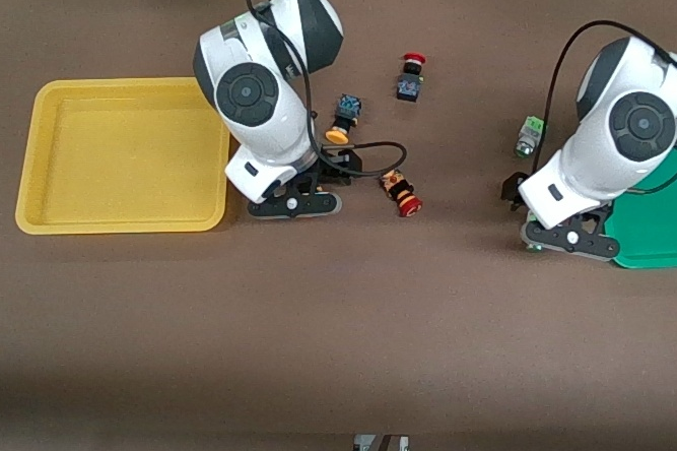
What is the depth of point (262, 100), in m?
0.711
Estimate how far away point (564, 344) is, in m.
1.011
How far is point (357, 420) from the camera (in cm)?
97.4
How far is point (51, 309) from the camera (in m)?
1.025
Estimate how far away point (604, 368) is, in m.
0.997
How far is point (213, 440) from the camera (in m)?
0.963
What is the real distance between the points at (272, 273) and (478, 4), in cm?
59.2
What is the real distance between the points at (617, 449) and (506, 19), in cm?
71.6
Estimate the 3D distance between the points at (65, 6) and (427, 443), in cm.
97.0
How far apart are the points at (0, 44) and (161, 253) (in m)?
0.498
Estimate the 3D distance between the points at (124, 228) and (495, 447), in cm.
65.9
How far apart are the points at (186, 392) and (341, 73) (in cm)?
56.5
